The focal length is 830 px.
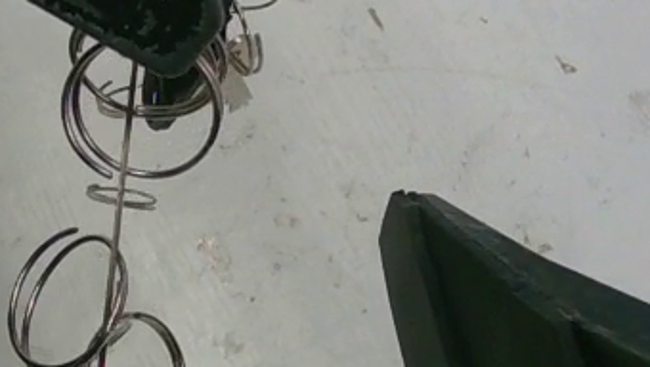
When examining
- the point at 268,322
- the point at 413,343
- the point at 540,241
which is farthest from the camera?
the point at 540,241

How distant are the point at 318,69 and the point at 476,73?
75 millimetres

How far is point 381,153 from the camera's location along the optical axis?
1.203 feet

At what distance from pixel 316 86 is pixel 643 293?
160mm

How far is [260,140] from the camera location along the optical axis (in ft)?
1.164

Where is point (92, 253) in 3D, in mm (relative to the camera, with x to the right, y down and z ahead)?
(-91, 27, 318)

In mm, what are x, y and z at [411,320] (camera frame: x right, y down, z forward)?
(13, 22, 140)

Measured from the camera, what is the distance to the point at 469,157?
1.237 feet

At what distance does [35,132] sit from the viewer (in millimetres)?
330

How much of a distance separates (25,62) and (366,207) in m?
0.157

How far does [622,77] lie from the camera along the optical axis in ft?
1.360

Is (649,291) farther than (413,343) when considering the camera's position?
Yes

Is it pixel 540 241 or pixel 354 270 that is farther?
pixel 540 241

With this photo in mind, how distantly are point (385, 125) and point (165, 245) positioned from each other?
0.112 m

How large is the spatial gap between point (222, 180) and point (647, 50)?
22.2cm

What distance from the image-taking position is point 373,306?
34.0cm

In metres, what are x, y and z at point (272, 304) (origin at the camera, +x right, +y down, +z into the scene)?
(-0.022, 0.047, 0.329)

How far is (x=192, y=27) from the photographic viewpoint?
108mm

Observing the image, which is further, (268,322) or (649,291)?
(649,291)

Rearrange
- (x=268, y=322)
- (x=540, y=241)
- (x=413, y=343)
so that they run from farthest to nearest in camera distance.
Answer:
(x=540, y=241), (x=268, y=322), (x=413, y=343)

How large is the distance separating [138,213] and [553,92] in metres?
0.200

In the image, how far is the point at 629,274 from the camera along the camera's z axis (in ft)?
1.229

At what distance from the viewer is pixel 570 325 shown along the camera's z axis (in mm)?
90
